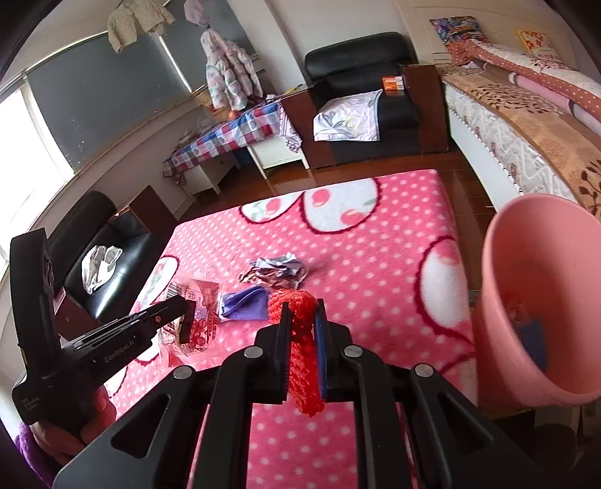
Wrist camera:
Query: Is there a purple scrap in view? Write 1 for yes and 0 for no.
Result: 1
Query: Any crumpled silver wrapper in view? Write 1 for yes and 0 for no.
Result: 1
